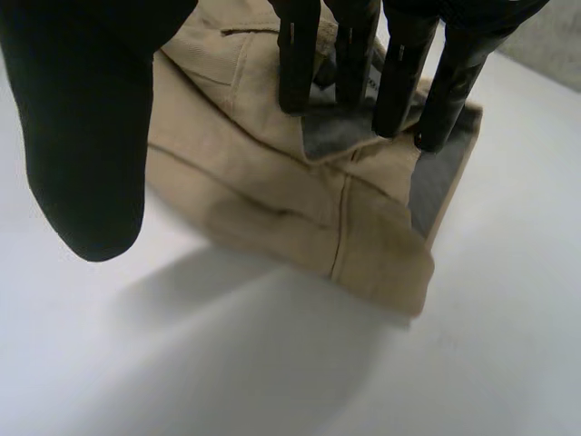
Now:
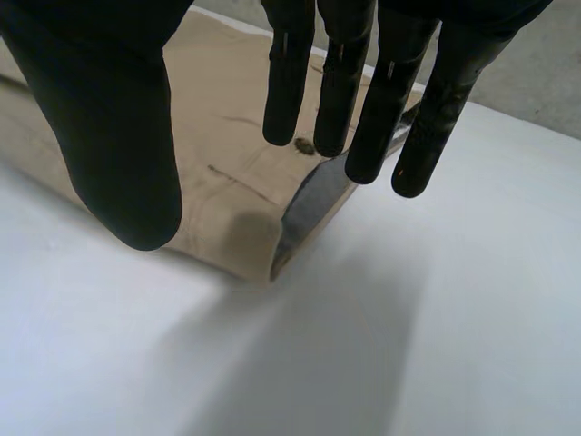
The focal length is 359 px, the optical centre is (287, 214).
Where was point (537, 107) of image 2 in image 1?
out of view
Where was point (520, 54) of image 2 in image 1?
out of view
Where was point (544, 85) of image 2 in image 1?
out of view
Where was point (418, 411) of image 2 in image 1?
out of view
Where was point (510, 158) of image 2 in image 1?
out of view
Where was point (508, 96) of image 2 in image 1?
out of view
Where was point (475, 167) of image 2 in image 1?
out of view
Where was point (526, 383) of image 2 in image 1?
out of view
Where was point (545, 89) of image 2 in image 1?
out of view
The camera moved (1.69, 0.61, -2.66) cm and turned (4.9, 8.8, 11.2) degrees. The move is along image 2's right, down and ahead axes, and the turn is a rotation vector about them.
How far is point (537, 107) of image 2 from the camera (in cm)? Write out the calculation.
Same point in image 1: out of view, so can't triangulate
Estimated depth ~ 56.3 cm
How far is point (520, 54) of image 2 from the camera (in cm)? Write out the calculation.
Same point in image 1: out of view, so can't triangulate
Estimated depth ~ 54.4 cm
